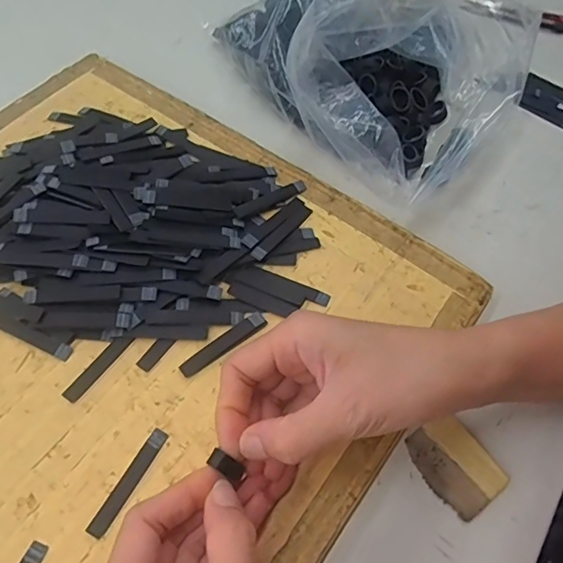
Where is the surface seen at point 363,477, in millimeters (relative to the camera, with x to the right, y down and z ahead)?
(46, 109, 283)

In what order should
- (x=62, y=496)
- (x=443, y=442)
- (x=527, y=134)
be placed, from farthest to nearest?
(x=527, y=134) > (x=443, y=442) > (x=62, y=496)

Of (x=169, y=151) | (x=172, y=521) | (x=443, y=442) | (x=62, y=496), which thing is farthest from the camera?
(x=169, y=151)

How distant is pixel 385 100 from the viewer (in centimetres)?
40.8

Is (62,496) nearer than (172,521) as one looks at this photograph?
No

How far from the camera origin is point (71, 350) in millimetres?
315

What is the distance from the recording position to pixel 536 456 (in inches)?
11.98

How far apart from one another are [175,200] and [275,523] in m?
0.215

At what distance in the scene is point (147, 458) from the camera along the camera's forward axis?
0.936 ft

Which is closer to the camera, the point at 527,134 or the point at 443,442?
the point at 443,442

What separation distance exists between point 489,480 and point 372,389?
115 millimetres

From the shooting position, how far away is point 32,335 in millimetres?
316

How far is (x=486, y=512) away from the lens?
11.40 inches

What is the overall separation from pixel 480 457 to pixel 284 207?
0.683 feet

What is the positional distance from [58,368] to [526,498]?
0.932 feet

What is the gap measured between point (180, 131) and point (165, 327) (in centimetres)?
16.9

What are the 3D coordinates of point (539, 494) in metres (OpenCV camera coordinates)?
(0.148, 0.122, 0.292)

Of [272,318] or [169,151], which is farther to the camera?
[169,151]

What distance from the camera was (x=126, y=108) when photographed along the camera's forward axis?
419 mm

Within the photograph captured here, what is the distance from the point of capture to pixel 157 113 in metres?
0.417

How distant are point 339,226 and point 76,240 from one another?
0.178 meters

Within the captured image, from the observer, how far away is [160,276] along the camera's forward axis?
33.1cm

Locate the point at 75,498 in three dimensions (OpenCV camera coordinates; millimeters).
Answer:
(-110, 116, 275)
